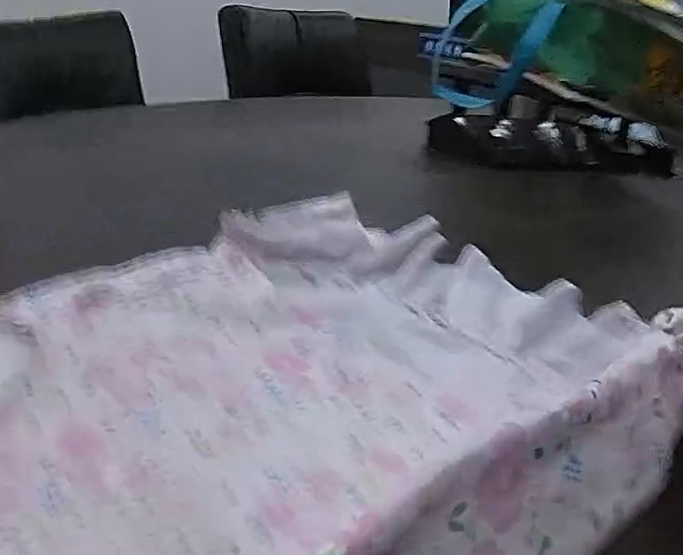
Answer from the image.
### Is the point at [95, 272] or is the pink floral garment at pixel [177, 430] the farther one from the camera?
The point at [95, 272]

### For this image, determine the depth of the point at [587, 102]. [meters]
0.830 m

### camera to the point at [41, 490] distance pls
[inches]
9.1 in

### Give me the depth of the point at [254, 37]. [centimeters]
180.5 cm

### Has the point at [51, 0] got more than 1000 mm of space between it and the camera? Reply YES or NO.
YES

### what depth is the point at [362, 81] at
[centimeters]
208.6 cm

